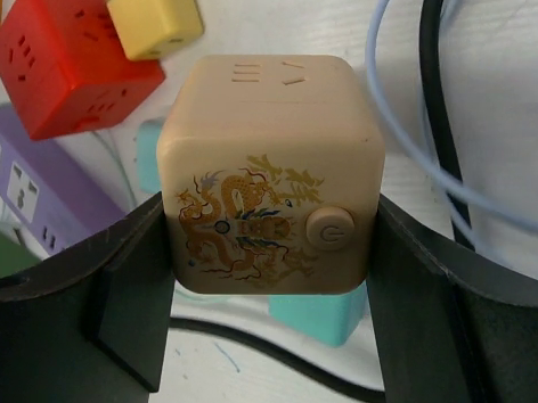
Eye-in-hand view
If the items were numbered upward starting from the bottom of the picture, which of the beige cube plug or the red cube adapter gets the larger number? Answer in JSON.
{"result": "the red cube adapter"}
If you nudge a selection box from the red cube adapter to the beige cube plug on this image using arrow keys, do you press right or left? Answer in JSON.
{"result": "right"}
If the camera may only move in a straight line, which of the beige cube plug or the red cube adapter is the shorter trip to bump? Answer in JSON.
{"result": "the beige cube plug"}
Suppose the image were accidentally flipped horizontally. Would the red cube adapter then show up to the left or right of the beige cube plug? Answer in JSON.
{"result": "right"}
